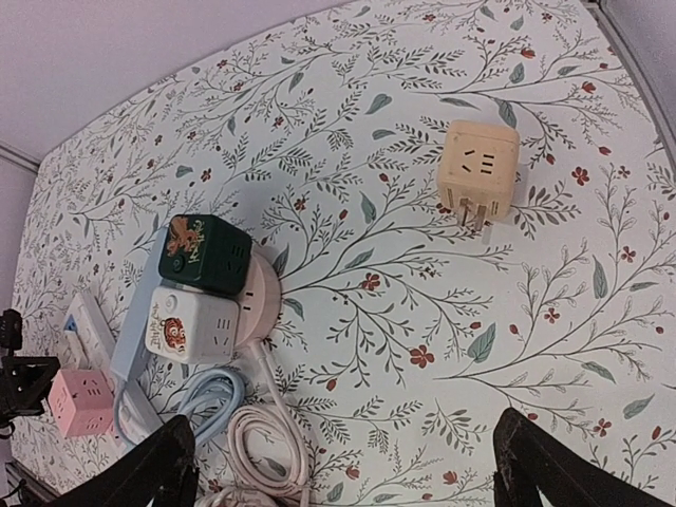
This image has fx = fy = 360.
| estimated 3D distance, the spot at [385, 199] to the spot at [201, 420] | 288 mm. |
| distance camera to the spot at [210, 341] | 268 mm. |
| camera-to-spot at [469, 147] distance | 244 mm. |
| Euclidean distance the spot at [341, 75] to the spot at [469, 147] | 203 mm. |
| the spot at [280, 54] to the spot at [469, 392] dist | 445 mm. |
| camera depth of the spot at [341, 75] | 376 mm. |
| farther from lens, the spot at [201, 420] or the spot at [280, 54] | The spot at [280, 54]. |
